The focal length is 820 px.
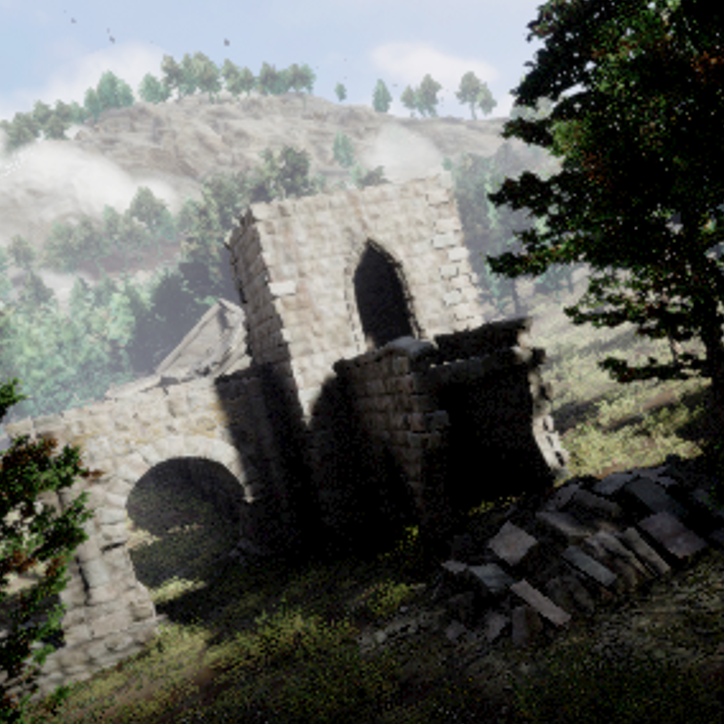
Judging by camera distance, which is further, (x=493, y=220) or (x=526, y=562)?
(x=493, y=220)

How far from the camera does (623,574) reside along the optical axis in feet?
41.6

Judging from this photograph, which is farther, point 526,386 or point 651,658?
point 526,386

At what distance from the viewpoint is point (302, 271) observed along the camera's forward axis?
22840 millimetres

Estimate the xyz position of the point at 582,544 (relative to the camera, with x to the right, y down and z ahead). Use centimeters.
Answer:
(387, 321, 1375)

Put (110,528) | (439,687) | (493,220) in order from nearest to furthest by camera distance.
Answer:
(439,687) < (110,528) < (493,220)

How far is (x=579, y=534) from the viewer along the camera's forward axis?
542 inches

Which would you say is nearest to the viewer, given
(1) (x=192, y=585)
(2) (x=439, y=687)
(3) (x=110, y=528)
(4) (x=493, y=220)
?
(2) (x=439, y=687)

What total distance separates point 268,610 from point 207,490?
51.9 ft

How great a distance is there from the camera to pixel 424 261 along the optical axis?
78.6 feet

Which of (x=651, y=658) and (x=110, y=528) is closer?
(x=651, y=658)

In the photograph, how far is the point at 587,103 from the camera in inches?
632

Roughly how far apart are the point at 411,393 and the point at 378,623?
16.1 ft

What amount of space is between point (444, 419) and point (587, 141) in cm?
1087

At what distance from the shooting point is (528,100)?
14.9m

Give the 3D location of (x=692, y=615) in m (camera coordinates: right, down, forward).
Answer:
(4.68, 3.59, 10.88)

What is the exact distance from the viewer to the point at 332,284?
75.7 ft

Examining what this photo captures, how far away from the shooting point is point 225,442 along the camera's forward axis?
24363mm

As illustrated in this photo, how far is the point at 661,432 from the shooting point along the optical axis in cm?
1988

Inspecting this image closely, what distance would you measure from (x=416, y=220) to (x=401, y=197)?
0.77 metres

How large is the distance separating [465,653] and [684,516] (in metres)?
4.54

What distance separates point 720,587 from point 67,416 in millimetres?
17654

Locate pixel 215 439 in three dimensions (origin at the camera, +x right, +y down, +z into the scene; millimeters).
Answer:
(-4201, 2347, 24144)
